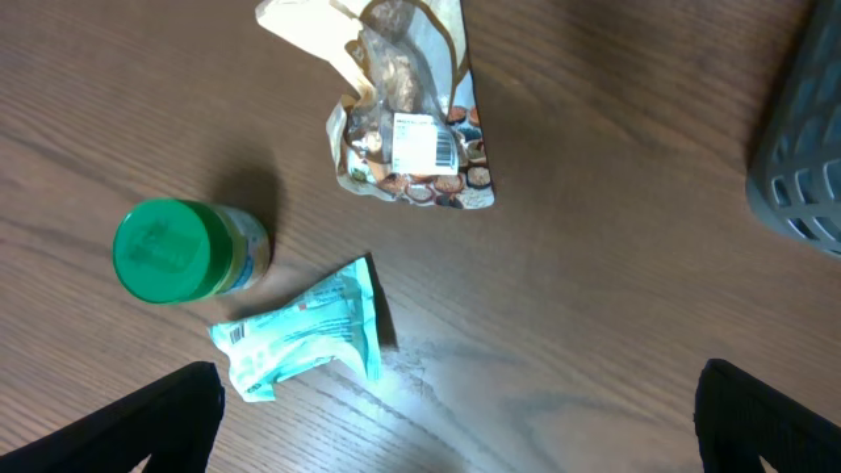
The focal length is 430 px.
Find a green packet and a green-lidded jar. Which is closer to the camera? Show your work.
Green packet: at (319, 330), depth ≈ 28.7 cm
Green-lidded jar: at (191, 251), depth ≈ 25.5 cm
Depths: 25.5 < 28.7
Answer: green-lidded jar
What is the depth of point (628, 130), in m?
0.312
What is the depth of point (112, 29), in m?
0.358
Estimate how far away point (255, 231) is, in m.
0.314
